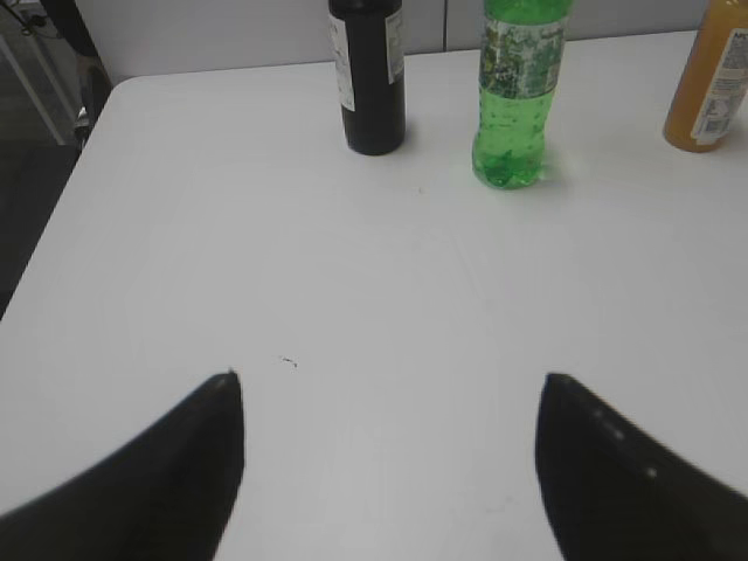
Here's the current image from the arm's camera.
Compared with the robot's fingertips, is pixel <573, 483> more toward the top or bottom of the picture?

Bottom

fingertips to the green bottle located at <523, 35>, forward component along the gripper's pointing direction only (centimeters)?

31.0 cm

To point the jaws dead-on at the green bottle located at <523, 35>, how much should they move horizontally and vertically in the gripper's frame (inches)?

Right 3.6 in, up 3.2 in

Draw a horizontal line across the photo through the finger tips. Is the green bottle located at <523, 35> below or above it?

Above

